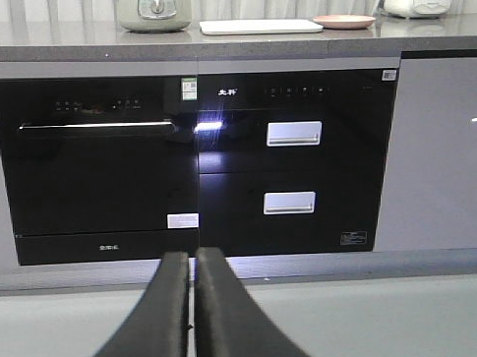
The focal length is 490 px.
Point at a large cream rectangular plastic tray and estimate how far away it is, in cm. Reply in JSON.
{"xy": [246, 26], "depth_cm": 162.3}
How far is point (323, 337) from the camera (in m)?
1.405
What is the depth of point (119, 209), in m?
1.539
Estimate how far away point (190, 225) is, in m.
1.575
